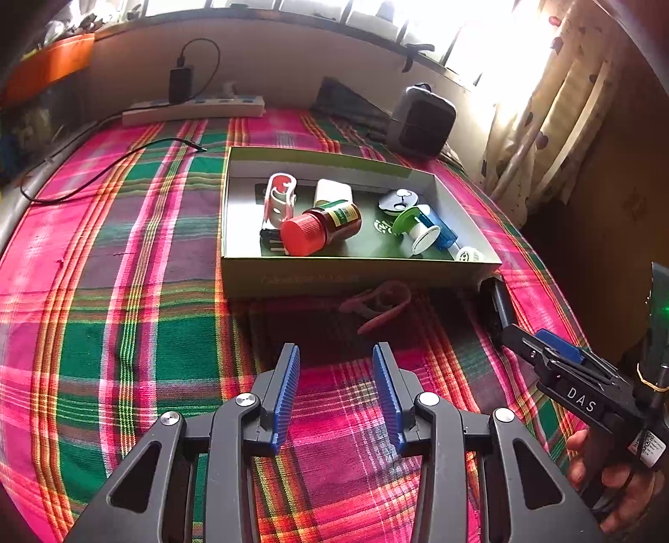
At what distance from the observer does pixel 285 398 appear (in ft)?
0.271

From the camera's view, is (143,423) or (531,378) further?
(531,378)

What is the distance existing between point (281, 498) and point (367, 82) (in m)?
0.659

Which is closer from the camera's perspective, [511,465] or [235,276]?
[511,465]

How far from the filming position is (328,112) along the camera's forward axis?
46.3 centimetres

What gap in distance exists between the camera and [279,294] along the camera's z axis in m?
0.156

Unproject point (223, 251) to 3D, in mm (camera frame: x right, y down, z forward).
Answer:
(-56, -16, 121)

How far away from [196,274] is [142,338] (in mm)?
56

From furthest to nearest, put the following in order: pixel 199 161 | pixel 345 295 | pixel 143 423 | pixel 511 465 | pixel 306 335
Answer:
pixel 199 161
pixel 345 295
pixel 306 335
pixel 143 423
pixel 511 465

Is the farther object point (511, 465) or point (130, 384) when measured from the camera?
point (130, 384)

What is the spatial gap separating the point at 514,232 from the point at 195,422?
499mm

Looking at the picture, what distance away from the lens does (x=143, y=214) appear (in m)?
0.168

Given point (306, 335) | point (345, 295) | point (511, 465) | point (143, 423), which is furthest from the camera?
point (345, 295)

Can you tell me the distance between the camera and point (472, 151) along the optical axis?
0.574m

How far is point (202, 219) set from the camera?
0.597 feet

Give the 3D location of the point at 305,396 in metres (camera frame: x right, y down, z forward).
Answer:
(-0.015, 0.060, 0.128)

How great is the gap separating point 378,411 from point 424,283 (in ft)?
0.346

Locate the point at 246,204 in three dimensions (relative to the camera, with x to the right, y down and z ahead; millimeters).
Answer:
(-74, -67, 204)

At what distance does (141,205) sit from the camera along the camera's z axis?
0.173 metres

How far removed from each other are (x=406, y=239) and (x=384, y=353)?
0.158 metres

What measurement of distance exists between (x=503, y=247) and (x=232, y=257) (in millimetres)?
360

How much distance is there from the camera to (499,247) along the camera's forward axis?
1.008 feet

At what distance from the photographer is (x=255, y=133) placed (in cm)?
30.0
